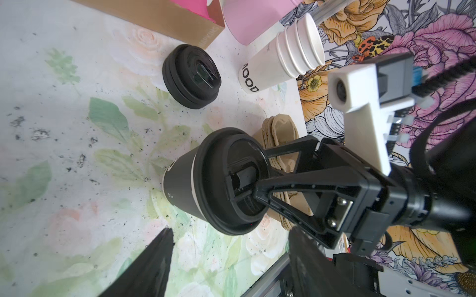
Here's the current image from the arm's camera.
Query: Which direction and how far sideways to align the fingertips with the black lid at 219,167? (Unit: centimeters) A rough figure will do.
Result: Left by 1 cm.
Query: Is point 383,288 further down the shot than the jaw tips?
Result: Yes.
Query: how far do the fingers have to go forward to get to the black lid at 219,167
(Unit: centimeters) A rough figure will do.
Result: 4 cm.
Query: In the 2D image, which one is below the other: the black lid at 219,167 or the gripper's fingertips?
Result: The gripper's fingertips.
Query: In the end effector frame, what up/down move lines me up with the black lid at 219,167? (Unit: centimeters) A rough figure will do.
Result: Up by 2 cm.
